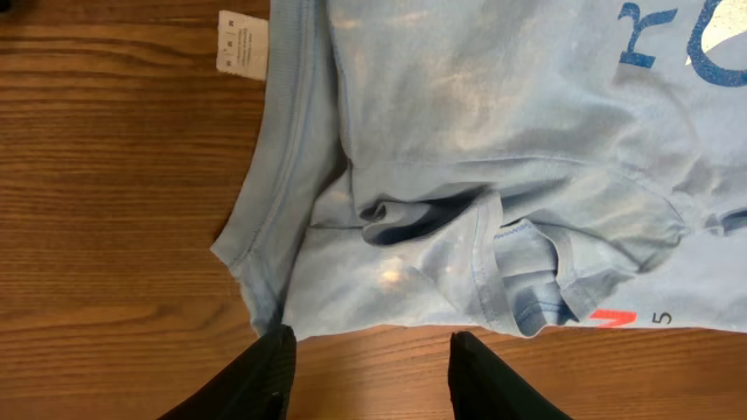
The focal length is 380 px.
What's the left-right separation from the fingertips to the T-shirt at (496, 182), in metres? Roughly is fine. 0.07 metres right, more or less.
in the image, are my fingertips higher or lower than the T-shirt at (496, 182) In the image, the fingertips appear lower than the T-shirt at (496, 182).
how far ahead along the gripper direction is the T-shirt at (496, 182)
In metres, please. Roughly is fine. The T-shirt at (496, 182) is 0.13 metres ahead.
